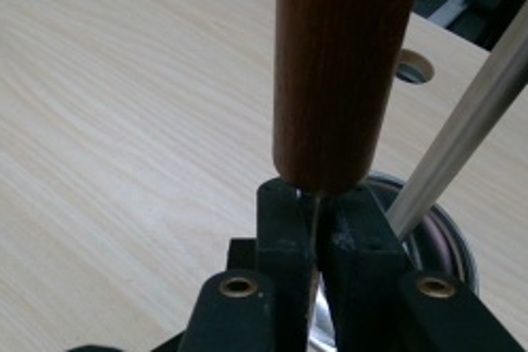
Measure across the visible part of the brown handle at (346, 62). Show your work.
Actual size ≈ 1.9 cm
Edge pixels: (276, 60), (395, 64)
Apparent size = √((395 - 276)² + (64 - 60)²) = 119 px
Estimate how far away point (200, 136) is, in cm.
36.0
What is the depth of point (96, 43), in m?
0.405
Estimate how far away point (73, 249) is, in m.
0.293
